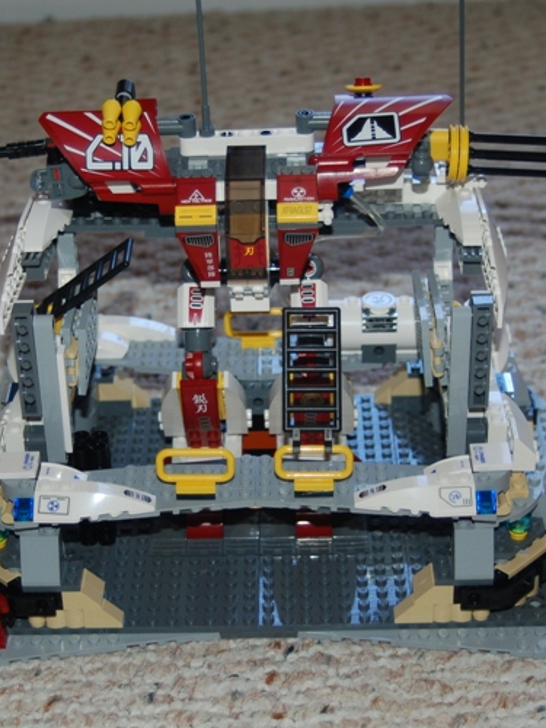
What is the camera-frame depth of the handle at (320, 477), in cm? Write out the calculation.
Edge pixels: (274, 469), (354, 468)
Actual size across the line of sight ≈ 3.3 cm
Apparent size = √((354 - 274)² + (469 - 468)²) = 80 px
Focal length ≈ 1580 px
Distance from the camera = focal length · actual size / apparent size = 1580 · 3.3 / 80 = 65.2 cm
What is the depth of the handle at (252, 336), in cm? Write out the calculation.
Edge pixels: (223, 331), (280, 331)
Actual size across the line of sight ≈ 2.6 cm
Apparent size = 280 - 223 = 57 px
Distance from the camera = focal length · actual size / apparent size = 1580 · 2.6 / 57 = 72.1 cm
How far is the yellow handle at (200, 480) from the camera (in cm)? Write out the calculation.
Edge pixels: (155, 472), (235, 472)
Actual size across the line of sight ≈ 3.2 cm
Apparent size = 235 - 155 = 80 px
Distance from the camera = focal length · actual size / apparent size = 1580 · 3.2 / 80 = 63.2 cm
